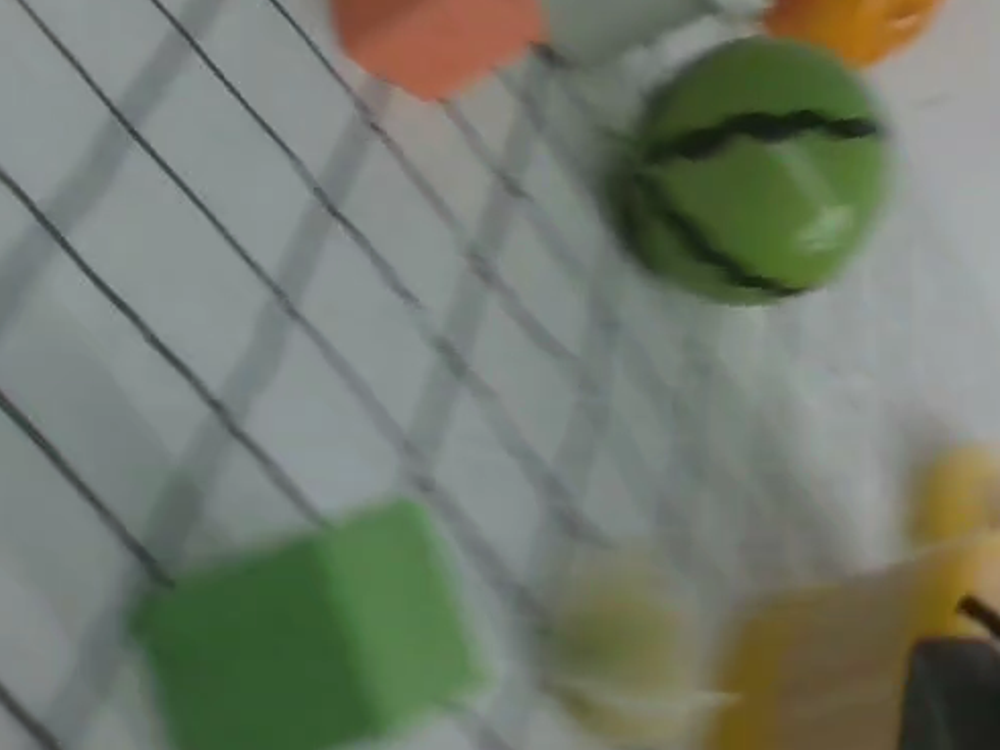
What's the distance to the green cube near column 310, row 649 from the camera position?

26.9 cm

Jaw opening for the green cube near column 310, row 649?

3.1 cm

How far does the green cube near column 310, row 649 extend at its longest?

4.7 cm

